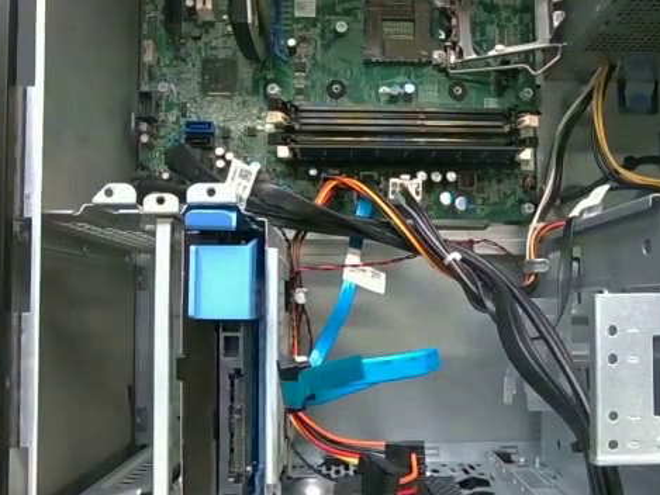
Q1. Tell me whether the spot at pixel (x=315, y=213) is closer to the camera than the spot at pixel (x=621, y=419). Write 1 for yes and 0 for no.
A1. 0

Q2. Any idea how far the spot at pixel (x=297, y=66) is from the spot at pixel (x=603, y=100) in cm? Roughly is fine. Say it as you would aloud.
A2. eighteen centimetres

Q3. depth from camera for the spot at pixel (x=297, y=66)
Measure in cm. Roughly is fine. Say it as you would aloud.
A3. thirty-five centimetres

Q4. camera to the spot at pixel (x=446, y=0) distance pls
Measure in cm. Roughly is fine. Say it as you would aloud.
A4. thirty-five centimetres

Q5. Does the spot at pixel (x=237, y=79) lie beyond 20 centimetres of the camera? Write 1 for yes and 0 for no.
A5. 1

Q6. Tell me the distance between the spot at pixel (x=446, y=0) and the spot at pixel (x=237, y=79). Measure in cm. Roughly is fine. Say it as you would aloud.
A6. fourteen centimetres

